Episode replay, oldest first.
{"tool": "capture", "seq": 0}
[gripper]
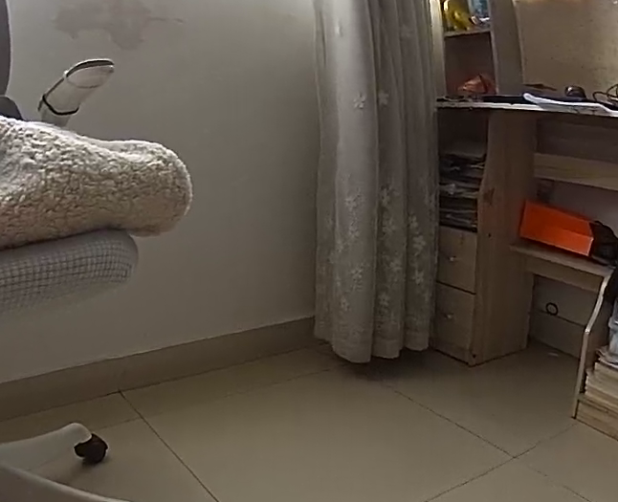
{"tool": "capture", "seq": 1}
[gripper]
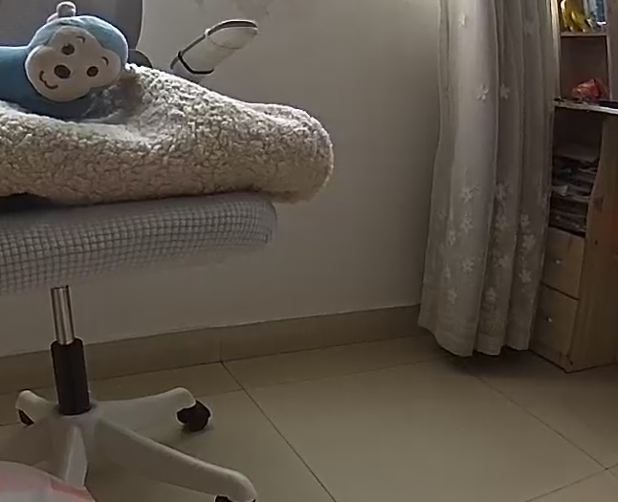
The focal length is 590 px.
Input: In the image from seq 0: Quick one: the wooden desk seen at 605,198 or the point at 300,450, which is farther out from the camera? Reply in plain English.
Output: Depth comparison of the point at 300,450 and the wooden desk seen at 605,198: the farther is the wooden desk seen at 605,198.
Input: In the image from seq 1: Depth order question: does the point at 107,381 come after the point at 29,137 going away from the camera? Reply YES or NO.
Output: YES.
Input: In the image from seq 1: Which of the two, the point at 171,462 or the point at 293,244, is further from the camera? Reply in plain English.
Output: Of the point at 171,462 and the point at 293,244, the more distant from the viewpoint is the point at 293,244.
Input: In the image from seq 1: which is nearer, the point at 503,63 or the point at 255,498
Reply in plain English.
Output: Of the point at 503,63 and the point at 255,498, nearest the camera position is the point at 255,498.
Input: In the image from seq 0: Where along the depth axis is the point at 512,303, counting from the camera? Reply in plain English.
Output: Looking through the camera, the point at 512,303 is about 1.70 m away.
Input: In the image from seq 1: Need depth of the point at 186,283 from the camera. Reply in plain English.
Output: The camera sees the point at 186,283 at a depth of 1.41 m.
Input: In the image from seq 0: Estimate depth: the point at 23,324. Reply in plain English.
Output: The camera sees the point at 23,324 at a depth of 1.26 m.
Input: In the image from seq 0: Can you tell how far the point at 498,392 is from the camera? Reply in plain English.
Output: Along the camera's viewing axis, the point at 498,392 is 1.46 m out.
